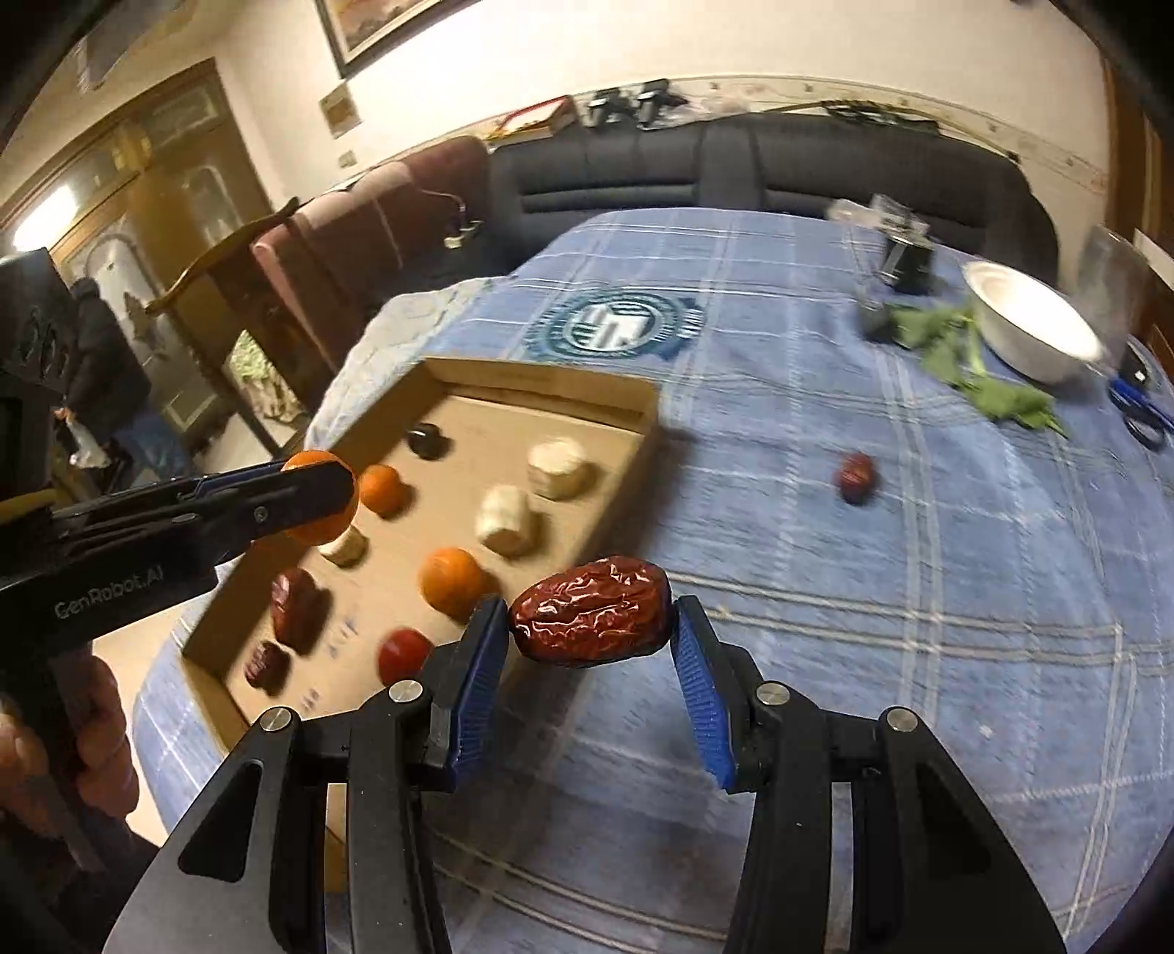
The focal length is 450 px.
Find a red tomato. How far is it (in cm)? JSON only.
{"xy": [405, 647], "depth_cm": 17.9}
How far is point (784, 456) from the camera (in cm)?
23.5
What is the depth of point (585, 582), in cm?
11.5
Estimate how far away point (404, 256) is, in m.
1.304
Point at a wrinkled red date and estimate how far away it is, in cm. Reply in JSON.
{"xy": [605, 610], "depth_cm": 11.0}
